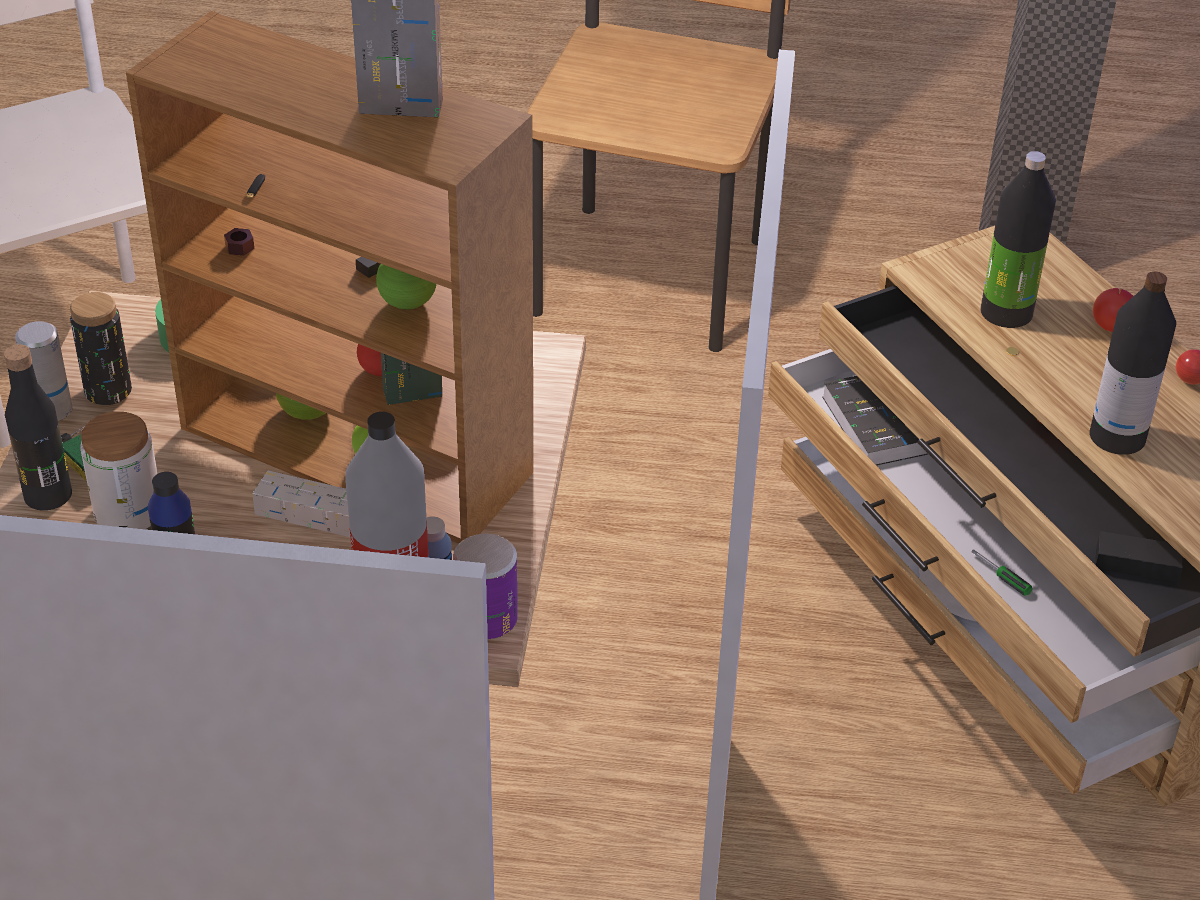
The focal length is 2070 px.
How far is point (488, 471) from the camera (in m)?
2.54
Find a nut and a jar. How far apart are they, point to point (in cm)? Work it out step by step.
Nut: at (239, 241), depth ~ 253.6 cm
Jar: at (100, 348), depth ~ 267.8 cm
Gap across the image ~ 23.9 cm
Depth gap = 267.8 - 253.6 = 14.2 cm
Distance = sqrt(gap across the image**2 + depth gap**2) = sqrt(23.9**2 + 14.2**2) = 27.8 cm
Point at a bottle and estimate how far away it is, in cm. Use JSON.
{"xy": [35, 435], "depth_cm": 251.6}
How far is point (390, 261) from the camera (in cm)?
232.4
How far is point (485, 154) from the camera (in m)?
2.25
